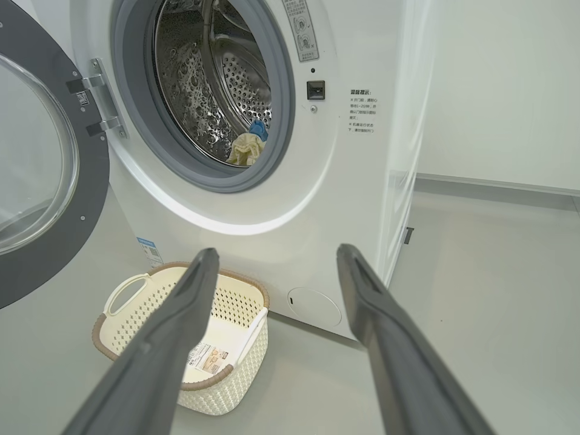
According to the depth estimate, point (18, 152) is 0.419 m from the camera.
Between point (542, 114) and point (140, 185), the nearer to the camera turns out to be point (140, 185).
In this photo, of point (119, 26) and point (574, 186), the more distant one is point (574, 186).
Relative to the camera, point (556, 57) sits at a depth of 0.694 m.
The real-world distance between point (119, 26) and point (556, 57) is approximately 0.921 m.
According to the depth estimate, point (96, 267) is 0.840 m from the camera.
